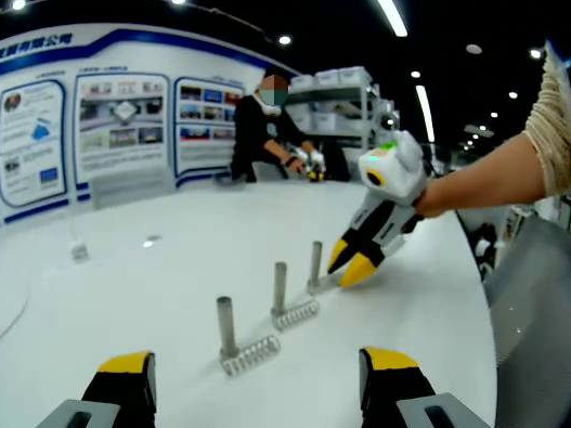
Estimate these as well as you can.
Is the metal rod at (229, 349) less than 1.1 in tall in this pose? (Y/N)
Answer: N
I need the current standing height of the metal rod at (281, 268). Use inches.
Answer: 2.3
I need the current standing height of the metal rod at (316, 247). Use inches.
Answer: 2.2
